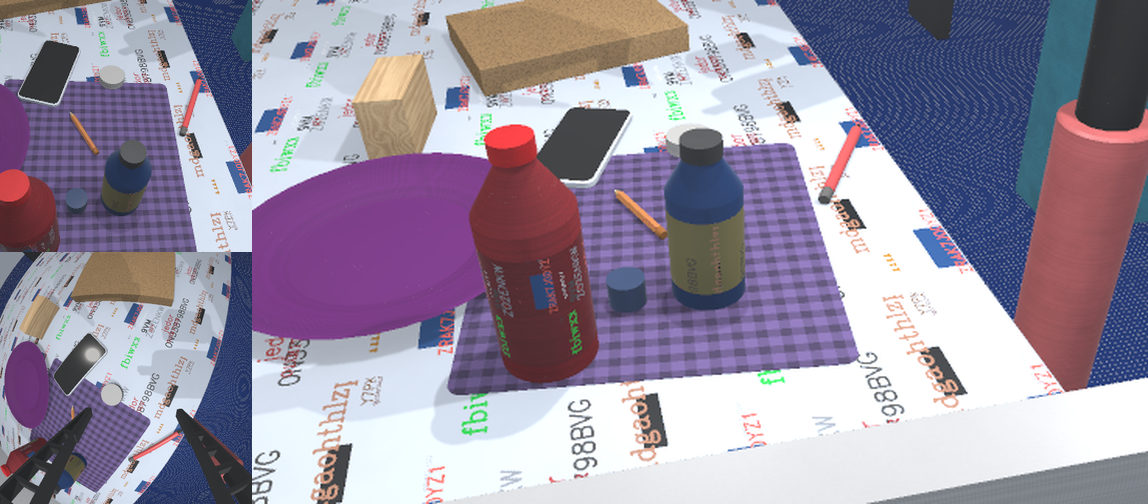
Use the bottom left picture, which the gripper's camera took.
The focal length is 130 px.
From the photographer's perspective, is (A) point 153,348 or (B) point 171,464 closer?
(A) point 153,348

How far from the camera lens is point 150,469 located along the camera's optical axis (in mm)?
255

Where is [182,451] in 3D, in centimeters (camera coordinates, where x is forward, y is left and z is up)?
(100.4, -52.8, -70.9)

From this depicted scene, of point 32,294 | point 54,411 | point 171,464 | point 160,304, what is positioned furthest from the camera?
point 171,464

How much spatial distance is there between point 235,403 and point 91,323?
135.9 centimetres

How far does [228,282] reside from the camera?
0.703 ft

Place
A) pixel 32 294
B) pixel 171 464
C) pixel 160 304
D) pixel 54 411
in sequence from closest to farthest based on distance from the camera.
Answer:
pixel 160 304 → pixel 54 411 → pixel 32 294 → pixel 171 464

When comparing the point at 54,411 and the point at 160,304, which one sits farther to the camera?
the point at 54,411

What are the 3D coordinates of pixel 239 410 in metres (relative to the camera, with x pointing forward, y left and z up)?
(0.899, -1.125, -0.332)

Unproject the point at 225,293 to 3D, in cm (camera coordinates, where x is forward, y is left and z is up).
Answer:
(21.8, -26.7, 23.5)

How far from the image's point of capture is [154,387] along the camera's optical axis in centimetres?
25.5

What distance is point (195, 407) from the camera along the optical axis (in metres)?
0.239

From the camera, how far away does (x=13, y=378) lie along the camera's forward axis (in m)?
0.330

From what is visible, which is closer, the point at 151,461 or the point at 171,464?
the point at 151,461

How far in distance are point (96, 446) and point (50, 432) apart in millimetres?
148

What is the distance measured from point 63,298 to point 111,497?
0.613 metres

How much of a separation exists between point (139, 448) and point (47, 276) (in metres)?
0.644

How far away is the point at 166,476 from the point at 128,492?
1.121 meters

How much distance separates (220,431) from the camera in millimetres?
937

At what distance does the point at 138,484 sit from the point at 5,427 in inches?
22.48

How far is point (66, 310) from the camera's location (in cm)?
29.5

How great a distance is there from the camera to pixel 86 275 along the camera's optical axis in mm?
252

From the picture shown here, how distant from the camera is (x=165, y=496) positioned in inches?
40.13
